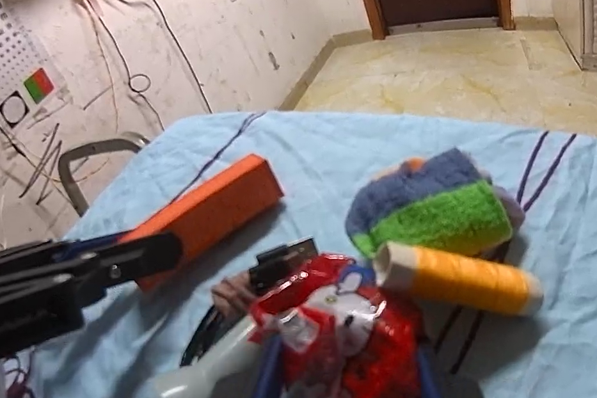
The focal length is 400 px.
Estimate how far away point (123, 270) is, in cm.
14.9
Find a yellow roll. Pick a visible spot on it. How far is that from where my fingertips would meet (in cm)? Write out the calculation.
Where the fingertips would meet: at (350, 362), depth ~ 12.9 cm
Yellow roll: at (422, 272), depth ~ 11.3 cm
Ahead = object depth - fingertip depth = 11.3 - 12.9 = -1.6 cm
Right of the fingertips ~ 2.1 cm
Down from the fingertips ~ -3.1 cm
Distance = sqrt(ahead**2 + right**2 + down**2) = sqrt((-1.6)**2 + 2.1**2 + (-3.1)**2) = 4.1 cm
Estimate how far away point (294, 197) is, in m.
0.205
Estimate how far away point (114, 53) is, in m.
0.903
